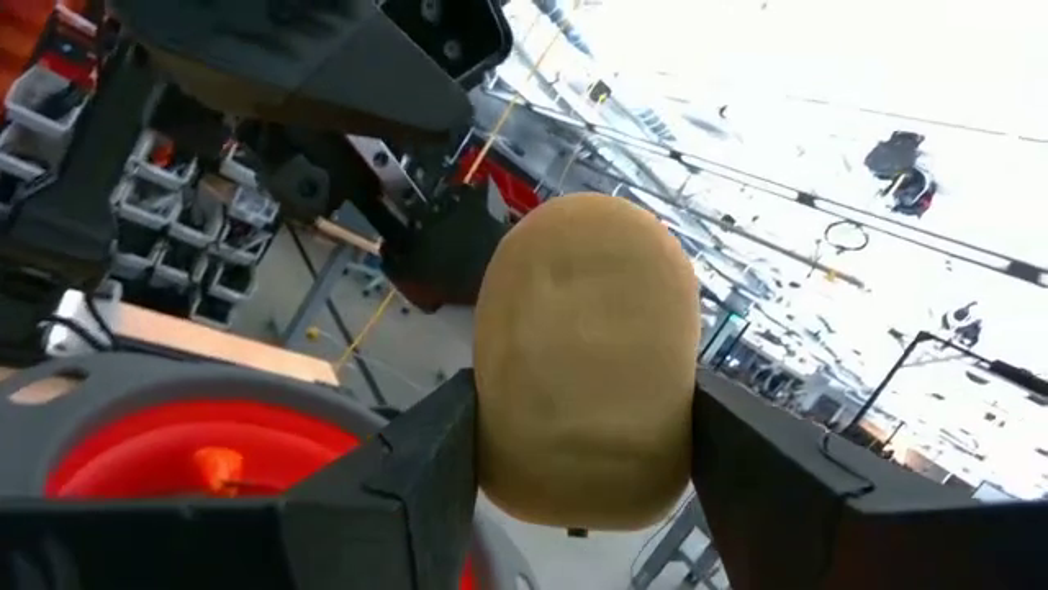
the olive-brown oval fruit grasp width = 3.9 centimetres
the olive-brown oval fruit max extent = 5.9 centimetres
